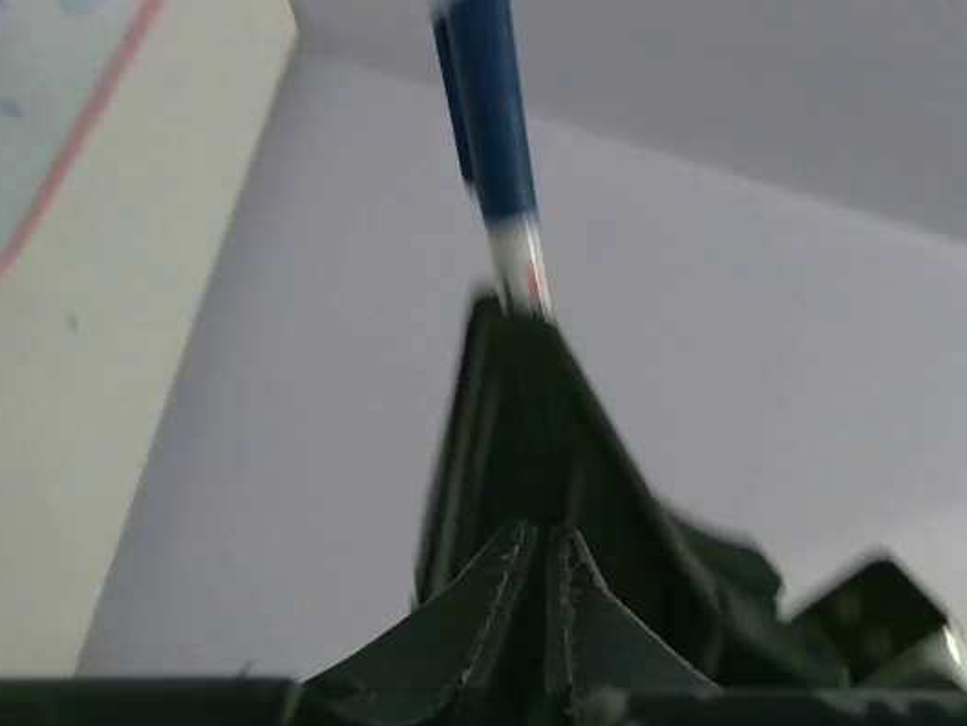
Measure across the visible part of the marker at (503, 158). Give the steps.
Real size ≈ 1.3 cm
Endpoints: (460, 165), (529, 155)
Size in pixels = √((529 − 460)² + (165 − 155)²) = 70 px
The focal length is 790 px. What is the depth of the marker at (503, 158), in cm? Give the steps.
Distance from the camera = focal length × real size ÷ size in pixels = 790 × 1.3 ÷ 70 = 14.7 cm
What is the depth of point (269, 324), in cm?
77.8
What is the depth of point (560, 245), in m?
0.84
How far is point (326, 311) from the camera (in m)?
0.79
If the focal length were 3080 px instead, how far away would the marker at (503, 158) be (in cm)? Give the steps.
Distance from the camera = focal length × real size ÷ size in pixels = 3080 × 1.3 ÷ 70 = 57.2 cm
